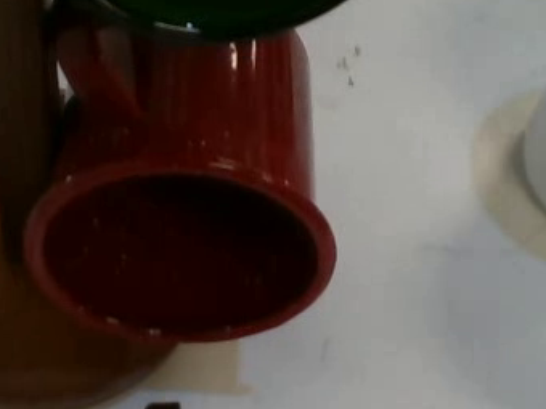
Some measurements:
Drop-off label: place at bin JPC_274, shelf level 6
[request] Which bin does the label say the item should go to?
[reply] Bin JPC_274
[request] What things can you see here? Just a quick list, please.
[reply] Red mug, shiny green object, brown object, white object, pale surface
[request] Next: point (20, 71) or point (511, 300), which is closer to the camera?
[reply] Point (20, 71).
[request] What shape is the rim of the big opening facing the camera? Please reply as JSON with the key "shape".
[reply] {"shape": "round"}
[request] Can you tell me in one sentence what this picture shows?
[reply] A glossy red mug with its open end towards the camera is on a pale surface, with a brown object on the left, a shiny green one at the top and part of a white one at the right edge.
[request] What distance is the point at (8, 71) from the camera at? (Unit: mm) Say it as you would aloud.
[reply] Two hundred eighty-six millimetres.
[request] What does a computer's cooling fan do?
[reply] It moves air through the computer to carry heat away from its parts.
